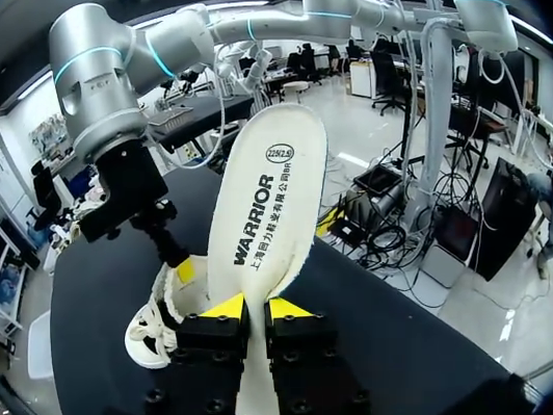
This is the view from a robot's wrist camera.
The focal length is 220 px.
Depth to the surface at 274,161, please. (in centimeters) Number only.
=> 13.7
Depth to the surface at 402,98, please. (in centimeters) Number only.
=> 278.4
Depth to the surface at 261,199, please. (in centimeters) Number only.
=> 13.1
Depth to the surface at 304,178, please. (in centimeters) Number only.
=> 12.7
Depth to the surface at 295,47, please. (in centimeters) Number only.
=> 407.7
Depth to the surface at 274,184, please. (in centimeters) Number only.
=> 13.1
